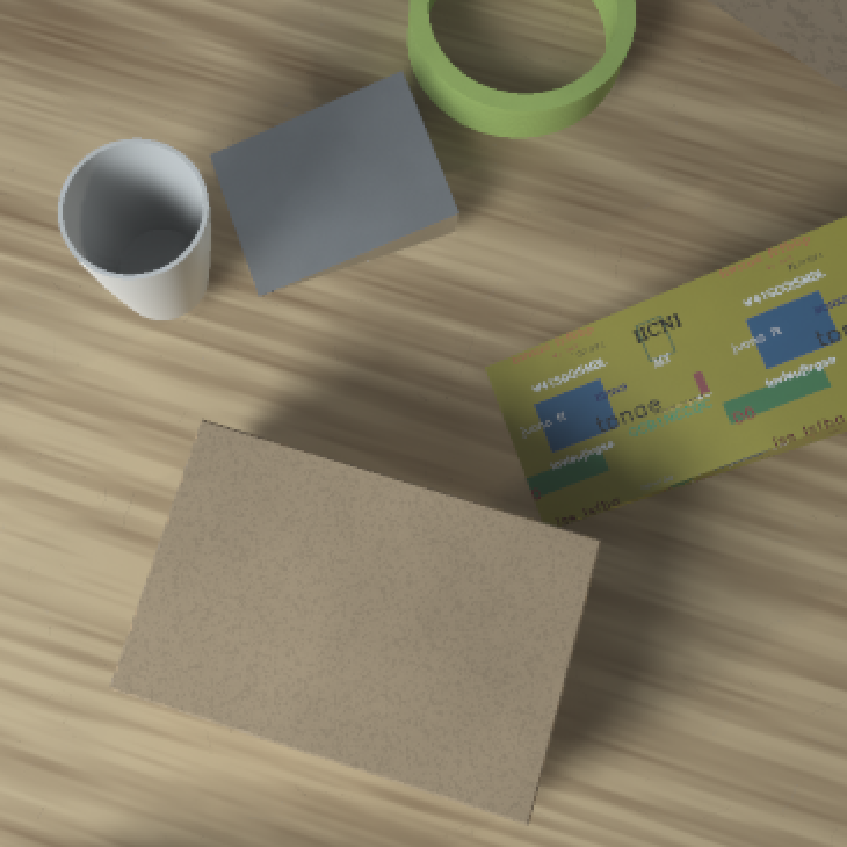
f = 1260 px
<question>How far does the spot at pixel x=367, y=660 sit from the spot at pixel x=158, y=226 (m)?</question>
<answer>0.194 m</answer>
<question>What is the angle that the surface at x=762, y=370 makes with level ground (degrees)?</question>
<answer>22 deg</answer>
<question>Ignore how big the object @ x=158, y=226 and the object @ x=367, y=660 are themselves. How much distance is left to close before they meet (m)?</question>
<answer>0.050 m</answer>
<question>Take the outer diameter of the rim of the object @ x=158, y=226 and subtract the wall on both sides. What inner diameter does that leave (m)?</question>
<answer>0.049 m</answer>
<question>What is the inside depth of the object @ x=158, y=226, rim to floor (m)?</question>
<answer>0.065 m</answer>
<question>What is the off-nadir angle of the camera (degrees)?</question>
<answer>13 deg</answer>
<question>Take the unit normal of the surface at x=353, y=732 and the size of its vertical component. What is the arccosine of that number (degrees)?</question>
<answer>0 deg</answer>
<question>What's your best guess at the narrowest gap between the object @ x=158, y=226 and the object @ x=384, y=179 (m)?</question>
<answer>0.015 m</answer>
